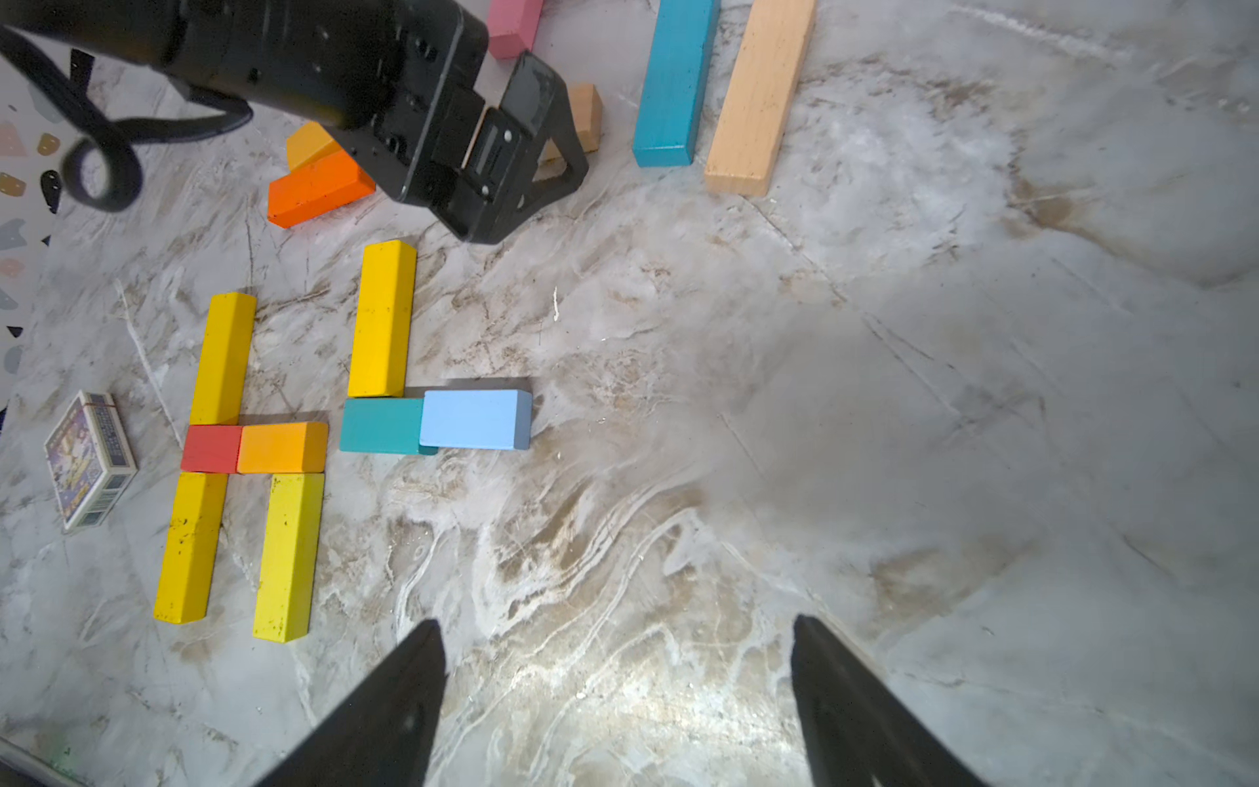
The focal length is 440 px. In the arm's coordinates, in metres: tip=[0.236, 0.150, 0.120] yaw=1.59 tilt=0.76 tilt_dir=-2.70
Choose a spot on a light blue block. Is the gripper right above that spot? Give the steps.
Light blue block: pixel (469, 419)
Spot straight below the gripper: (711, 568)
Gap right in the image: about -0.120 m
Gap up in the image: about 0.064 m
Image right, in the arm's axes = (cos(yaw), sin(yaw)) = (cos(1.59), sin(1.59)) = (-0.019, 1.000)
Image up, in the arm's axes = (-sin(yaw), cos(yaw)) = (-1.000, -0.019)
Move = gap right * image right + gap up * image up = -0.120 * (-0.019, 1.000) + 0.064 * (-1.000, -0.019) = (-0.062, -0.121) m
Goal = tip + move = (0.236, 0.150) + (-0.062, -0.121) = (0.174, 0.029) m
Distance to move = sqrt((-0.062)^2 + (-0.121)^2) = 0.136 m
Lined up (within 0.02 m)? 0.136 >= 0.02, so no
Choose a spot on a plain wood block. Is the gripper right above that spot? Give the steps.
Plain wood block: pixel (741, 157)
Spot straight below the gripper: (711, 568)
Gap right in the image: about 0.023 m
Gap up in the image: about 0.173 m
Image right, in the arm's axes = (cos(yaw), sin(yaw)) = (cos(1.59), sin(1.59)) = (-0.019, 1.000)
Image up, in the arm's axes = (-sin(yaw), cos(yaw)) = (-1.000, -0.019)
Move = gap right * image right + gap up * image up = 0.023 * (-0.019, 1.000) + 0.173 * (-1.000, -0.019) = (-0.173, 0.020) m
Goal = tip + move = (0.236, 0.150) + (-0.173, 0.020) = (0.063, 0.170) m
Distance to move = sqrt((-0.173)^2 + 0.020^2) = 0.174 m
Lined up (within 0.02 m)? 0.174 >= 0.02, so no
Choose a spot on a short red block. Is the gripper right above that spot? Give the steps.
Short red block: pixel (212, 446)
Spot straight below the gripper: (711, 568)
Gap right in the image: about -0.329 m
Gap up in the image: about 0.056 m
Image right, in the arm's axes = (cos(yaw), sin(yaw)) = (cos(1.59), sin(1.59)) = (-0.019, 1.000)
Image up, in the arm's axes = (-sin(yaw), cos(yaw)) = (-1.000, -0.019)
Move = gap right * image right + gap up * image up = -0.329 * (-0.019, 1.000) + 0.056 * (-1.000, -0.019) = (-0.050, -0.330) m
Goal = tip + move = (0.236, 0.150) + (-0.050, -0.330) = (0.186, -0.180) m
Distance to move = sqrt((-0.050)^2 + (-0.330)^2) = 0.334 m
Lined up (within 0.02 m)? 0.334 >= 0.02, so no
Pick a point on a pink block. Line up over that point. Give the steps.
Pink block: pixel (505, 31)
Spot straight below the gripper: (711, 568)
Gap right in the image: about -0.111 m
Gap up in the image: about 0.286 m
Image right, in the arm's axes = (cos(yaw), sin(yaw)) = (cos(1.59), sin(1.59)) = (-0.019, 1.000)
Image up, in the arm's axes = (-sin(yaw), cos(yaw)) = (-1.000, -0.019)
Move = gap right * image right + gap up * image up = -0.111 * (-0.019, 1.000) + 0.286 * (-1.000, -0.019) = (-0.284, -0.116) m
Goal = tip + move = (0.236, 0.150) + (-0.284, -0.116) = (-0.048, 0.034) m
Distance to move = sqrt((-0.284)^2 + (-0.116)^2) = 0.307 m
Lined up before moving (within 0.02 m)? 0.307 >= 0.02, so no
